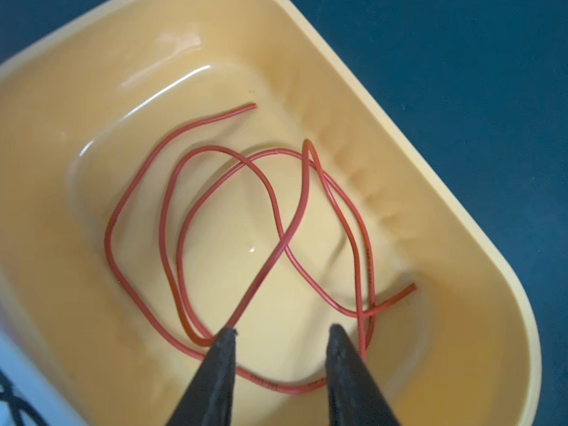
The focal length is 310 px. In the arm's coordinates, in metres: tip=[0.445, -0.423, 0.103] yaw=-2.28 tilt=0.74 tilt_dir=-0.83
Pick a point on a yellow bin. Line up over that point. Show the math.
Yellow bin: pixel (34, 143)
Going straight down, the gripper lands at: (258, 307)
Gap right in the image ~ -0.113 m
Gap up in the image ~ 0.077 m
Image right, in the arm's axes = (cos(yaw), sin(yaw)) = (cos(-2.28), sin(-2.28)) = (-0.651, -0.759)
Image up, in the arm's axes = (-sin(yaw), cos(yaw)) = (0.759, -0.651)
Move = gap right * image right + gap up * image up = -0.113 * (-0.651, -0.759) + 0.077 * (0.759, -0.651) = (0.132, 0.036) m
Target = tip + move = (0.445, -0.423) + (0.132, 0.036) = (0.577, -0.387) m
Length of the move = sqrt(0.132**2 + 0.036**2) = 0.137 m
Lined up before moving (within 0.02 m)? 0.137 >= 0.02, so no
